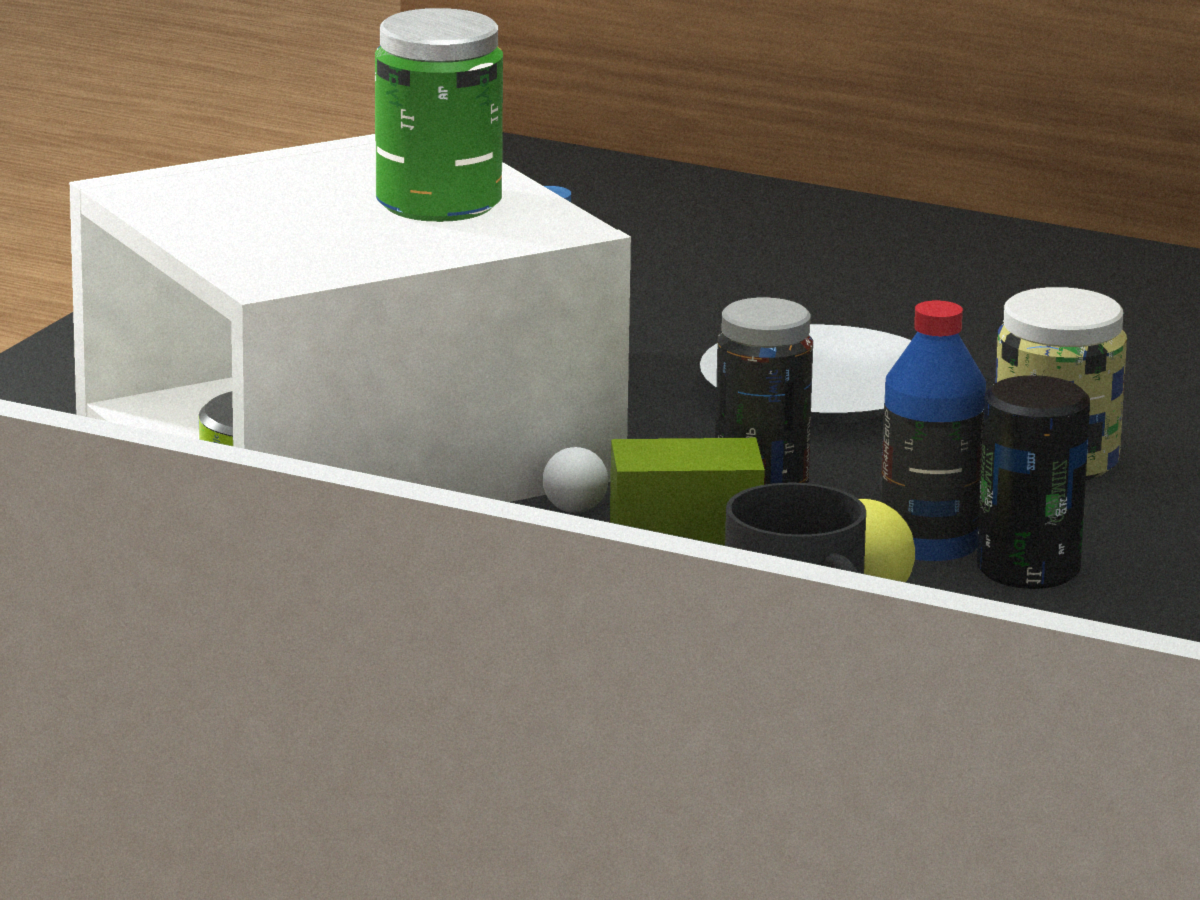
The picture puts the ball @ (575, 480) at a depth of 10.0ft.
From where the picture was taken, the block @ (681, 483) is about 9.8ft away.
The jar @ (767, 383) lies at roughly 9.9ft from the camera.
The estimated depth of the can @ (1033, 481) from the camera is 9.6ft.
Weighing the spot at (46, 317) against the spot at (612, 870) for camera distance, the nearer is the spot at (612, 870).
